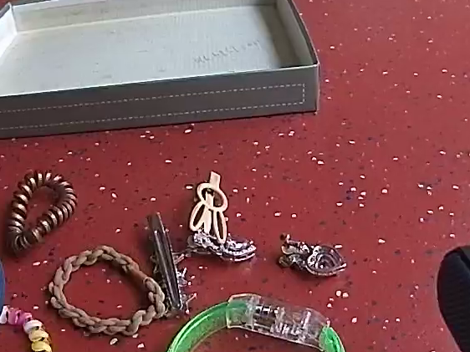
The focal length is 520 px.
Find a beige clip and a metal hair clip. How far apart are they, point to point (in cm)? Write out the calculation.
Beige clip: pixel (206, 216), depth ≈ 26.5 cm
Metal hair clip: pixel (323, 261), depth ≈ 24.3 cm
Gap across the image ≈ 6.1 cm
Depth gap = 26.5 − 24.3 = 2.2 cm
Total distance = √(gap across the image² + depth gap²) = √(6.1² + 2.2²) = 6.5 cm
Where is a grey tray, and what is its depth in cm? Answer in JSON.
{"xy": [183, 50], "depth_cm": 45.0}
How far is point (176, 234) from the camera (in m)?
0.274
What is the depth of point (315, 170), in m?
0.309
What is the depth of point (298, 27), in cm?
41.8
